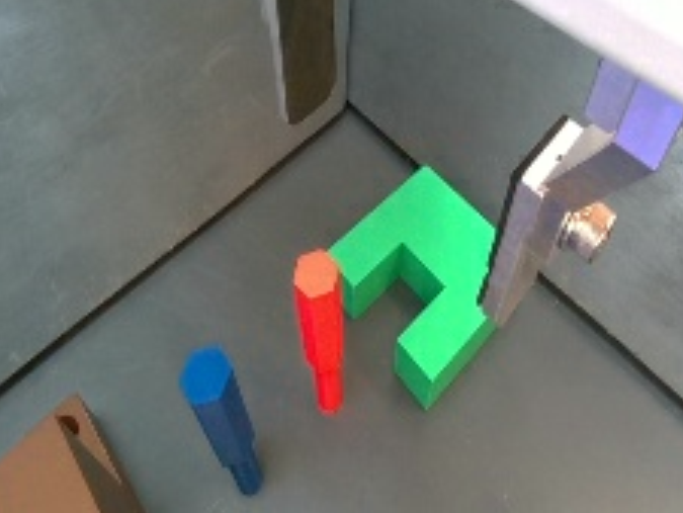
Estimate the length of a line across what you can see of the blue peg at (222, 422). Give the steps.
True size ~ 2.2 cm
Opposite edges: (202, 429), (248, 414)
Size in the image = sqrt((248 - 202)**2 + (429 - 414)**2) = 48 px
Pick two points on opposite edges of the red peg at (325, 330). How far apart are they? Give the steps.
True size ~ 2.4 cm
Opposite edges: (299, 332), (344, 329)
Size in the image = sqrt((344 - 299)**2 + (332 - 329)**2) = 45 px
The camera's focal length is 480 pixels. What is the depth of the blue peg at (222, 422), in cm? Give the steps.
Distance = focal length * true size / size in the image = 480 * 2.2 / 48 = 22.0 cm
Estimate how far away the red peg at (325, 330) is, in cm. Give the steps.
Distance = focal length * true size / size in the image = 480 * 2.4 / 45 = 25.6 cm
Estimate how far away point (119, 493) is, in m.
0.23
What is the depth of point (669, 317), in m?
0.30
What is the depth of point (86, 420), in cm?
26.8
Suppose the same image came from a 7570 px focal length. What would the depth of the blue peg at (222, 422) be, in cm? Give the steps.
Distance = focal length * true size / size in the image = 7570 * 2.2 / 48 = 347.0 cm
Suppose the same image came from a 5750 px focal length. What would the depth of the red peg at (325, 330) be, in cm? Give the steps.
Distance = focal length * true size / size in the image = 5750 * 2.4 / 45 = 306.7 cm
